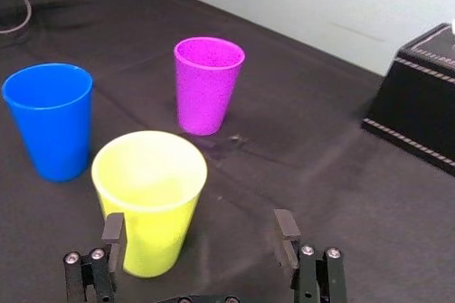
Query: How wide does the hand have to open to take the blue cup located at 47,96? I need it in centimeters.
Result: 5.2 centimeters.
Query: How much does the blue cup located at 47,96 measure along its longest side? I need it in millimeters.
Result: 94 millimeters.
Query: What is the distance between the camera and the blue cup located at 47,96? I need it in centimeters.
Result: 29.7 centimeters.
